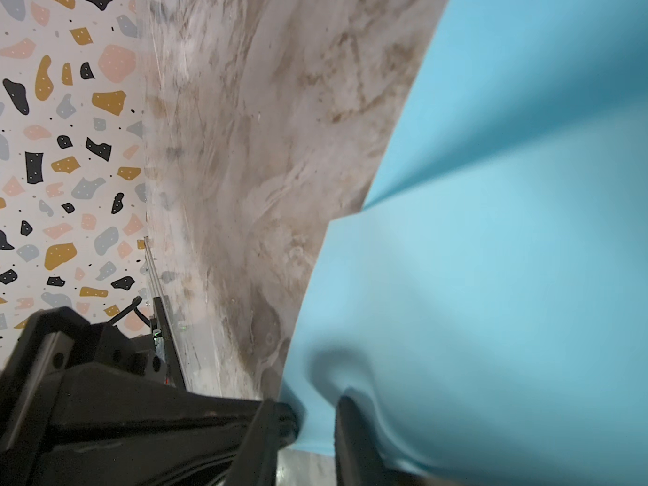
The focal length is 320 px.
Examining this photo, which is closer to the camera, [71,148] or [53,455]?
[53,455]

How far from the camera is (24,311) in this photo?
0.594 metres

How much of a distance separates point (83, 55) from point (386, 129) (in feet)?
2.173

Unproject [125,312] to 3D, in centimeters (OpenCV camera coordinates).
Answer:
(-44.2, 14.5, 68.8)

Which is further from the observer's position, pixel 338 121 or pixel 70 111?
pixel 70 111

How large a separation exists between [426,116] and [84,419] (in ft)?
0.425

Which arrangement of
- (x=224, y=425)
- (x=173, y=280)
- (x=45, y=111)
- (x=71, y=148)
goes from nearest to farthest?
(x=224, y=425)
(x=173, y=280)
(x=45, y=111)
(x=71, y=148)

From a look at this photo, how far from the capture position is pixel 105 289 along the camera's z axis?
658 mm

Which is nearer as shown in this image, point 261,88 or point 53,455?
point 53,455

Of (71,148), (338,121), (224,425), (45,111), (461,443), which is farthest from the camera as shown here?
(71,148)

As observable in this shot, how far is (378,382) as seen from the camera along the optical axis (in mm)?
85

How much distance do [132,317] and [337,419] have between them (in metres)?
0.759

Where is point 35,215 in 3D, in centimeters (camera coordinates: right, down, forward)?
(-52.5, -4.8, 54.8)

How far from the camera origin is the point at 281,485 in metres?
0.147

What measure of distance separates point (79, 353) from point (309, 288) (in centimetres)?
10.9

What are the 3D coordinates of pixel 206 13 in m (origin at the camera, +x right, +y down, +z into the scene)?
(-0.069, -0.126, 0.180)

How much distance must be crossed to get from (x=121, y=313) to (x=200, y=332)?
54.9 centimetres

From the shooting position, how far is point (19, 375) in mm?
112

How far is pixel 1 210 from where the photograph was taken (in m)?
0.522

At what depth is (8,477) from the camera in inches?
3.53

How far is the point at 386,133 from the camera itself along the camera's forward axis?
0.247 ft

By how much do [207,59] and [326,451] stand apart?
20.1 cm

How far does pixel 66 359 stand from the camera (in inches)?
4.99
